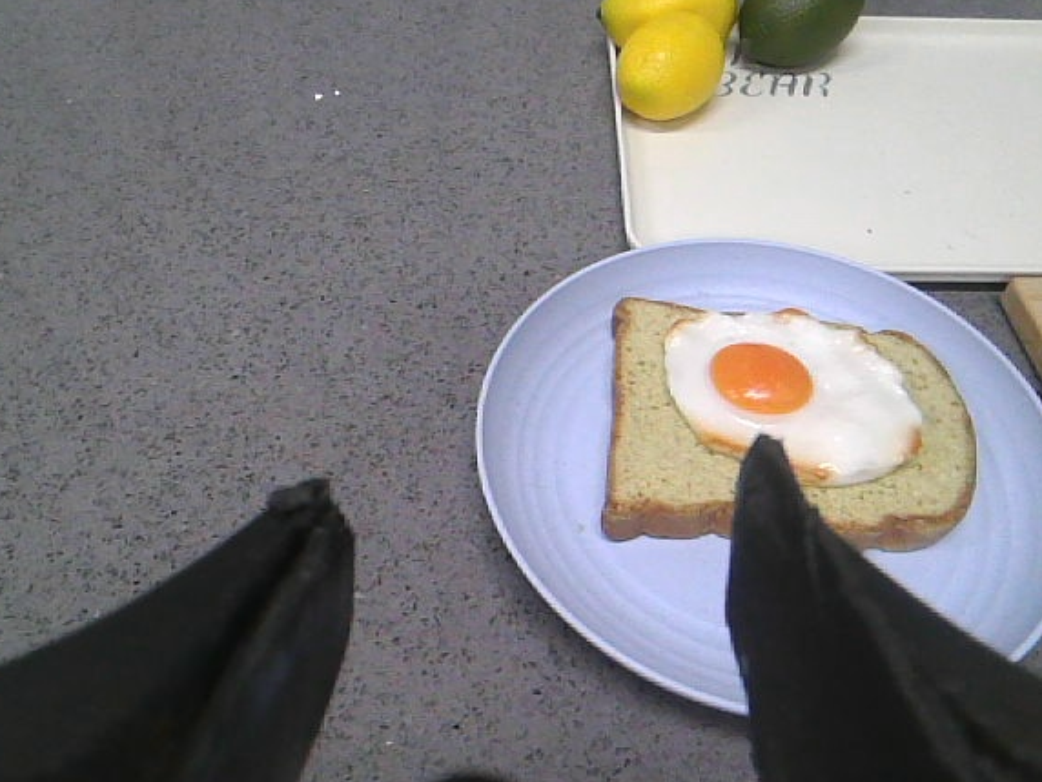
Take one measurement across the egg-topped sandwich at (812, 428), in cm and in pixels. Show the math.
Real size: about 14.1 cm
Opposite edges: (614, 417), (974, 437)
Size in the image = sqrt((974 - 614)^2 + (437 - 417)^2) = 361 px
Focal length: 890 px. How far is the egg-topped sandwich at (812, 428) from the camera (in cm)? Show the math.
Distance = focal length * real size / size in the image = 890 * 14.1 / 361 = 34.8 cm
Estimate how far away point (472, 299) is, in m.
0.437
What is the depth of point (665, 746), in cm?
29.3
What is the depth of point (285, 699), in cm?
9.0
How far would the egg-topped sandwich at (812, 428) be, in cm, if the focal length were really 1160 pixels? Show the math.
Distance = focal length * real size / size in the image = 1160 * 14.1 / 361 = 45.3 cm
